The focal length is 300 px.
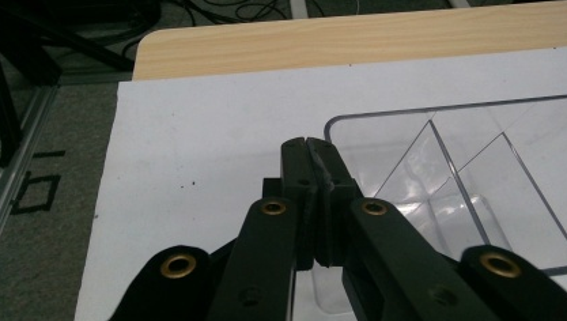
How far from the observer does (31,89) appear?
1.036 metres

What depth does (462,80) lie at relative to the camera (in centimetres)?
25.5

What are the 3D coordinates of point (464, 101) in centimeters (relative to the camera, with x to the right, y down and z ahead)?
(15.1, -4.9, 24.4)

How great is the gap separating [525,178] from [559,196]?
0.022 metres

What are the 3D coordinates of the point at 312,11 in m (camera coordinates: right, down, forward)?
(0.128, -0.667, 1.311)

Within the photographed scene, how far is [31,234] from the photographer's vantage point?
0.811 metres

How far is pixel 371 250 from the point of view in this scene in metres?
0.063

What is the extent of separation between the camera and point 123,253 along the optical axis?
0.180 m

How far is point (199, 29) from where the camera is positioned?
0.317 metres

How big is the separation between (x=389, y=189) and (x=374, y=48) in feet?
0.551

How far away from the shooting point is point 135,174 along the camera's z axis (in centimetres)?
20.7

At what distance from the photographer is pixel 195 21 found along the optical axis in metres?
1.275

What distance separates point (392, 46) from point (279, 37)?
118mm

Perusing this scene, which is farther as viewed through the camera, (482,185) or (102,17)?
(102,17)

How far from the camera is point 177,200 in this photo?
0.198 m

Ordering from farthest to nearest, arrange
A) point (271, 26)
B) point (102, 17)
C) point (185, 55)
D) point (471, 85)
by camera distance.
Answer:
point (102, 17) → point (271, 26) → point (185, 55) → point (471, 85)

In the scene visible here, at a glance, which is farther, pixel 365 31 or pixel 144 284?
pixel 365 31

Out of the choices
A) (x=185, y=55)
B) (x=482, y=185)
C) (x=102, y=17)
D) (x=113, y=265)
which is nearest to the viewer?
(x=113, y=265)

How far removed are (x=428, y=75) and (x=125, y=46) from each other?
1.248 metres

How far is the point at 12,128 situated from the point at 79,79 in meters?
0.296

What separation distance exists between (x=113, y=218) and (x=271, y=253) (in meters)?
0.171

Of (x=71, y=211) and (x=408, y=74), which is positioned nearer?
(x=408, y=74)

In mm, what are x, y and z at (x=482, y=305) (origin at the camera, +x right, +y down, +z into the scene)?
(33, 24, 48)
